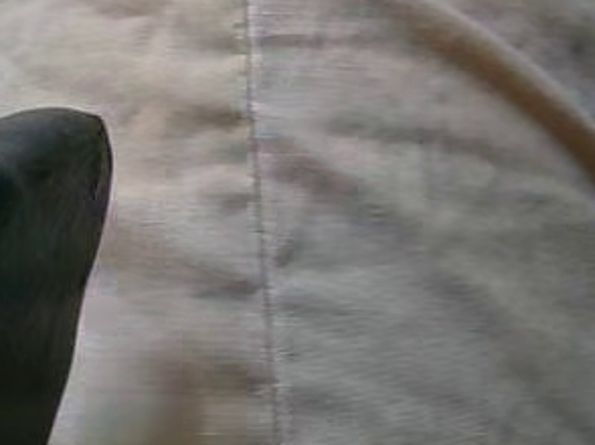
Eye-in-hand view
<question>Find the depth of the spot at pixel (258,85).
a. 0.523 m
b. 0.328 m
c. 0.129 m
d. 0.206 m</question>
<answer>c</answer>
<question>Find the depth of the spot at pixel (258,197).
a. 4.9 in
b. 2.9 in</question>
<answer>a</answer>
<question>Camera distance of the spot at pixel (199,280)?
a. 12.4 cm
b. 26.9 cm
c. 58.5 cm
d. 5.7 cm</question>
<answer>a</answer>
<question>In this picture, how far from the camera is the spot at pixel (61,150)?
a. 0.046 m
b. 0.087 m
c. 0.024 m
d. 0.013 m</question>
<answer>b</answer>
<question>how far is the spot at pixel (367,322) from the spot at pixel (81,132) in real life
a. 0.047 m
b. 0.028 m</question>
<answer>a</answer>
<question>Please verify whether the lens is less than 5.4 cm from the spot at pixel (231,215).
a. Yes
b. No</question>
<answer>b</answer>
